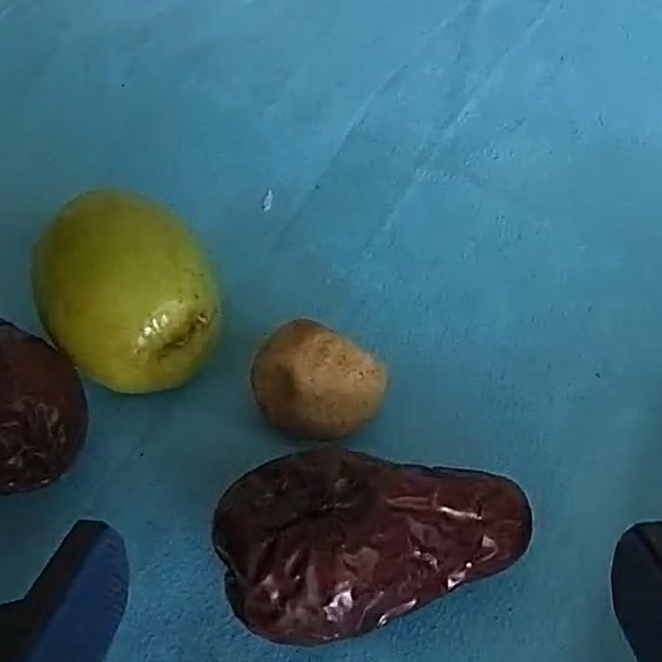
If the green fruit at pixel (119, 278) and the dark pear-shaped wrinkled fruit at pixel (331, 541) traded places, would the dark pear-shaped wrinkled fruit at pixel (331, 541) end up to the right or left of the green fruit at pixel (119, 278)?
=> left
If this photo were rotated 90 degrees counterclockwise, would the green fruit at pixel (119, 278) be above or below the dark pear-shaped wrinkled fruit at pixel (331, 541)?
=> below
